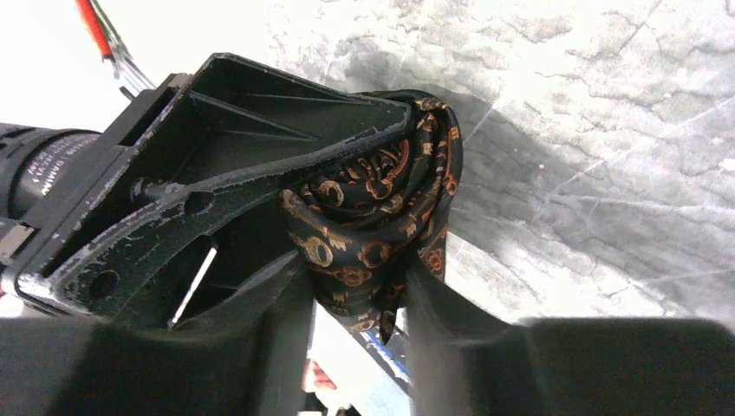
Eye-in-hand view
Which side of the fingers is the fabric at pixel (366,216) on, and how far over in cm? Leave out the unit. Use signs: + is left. -0.3
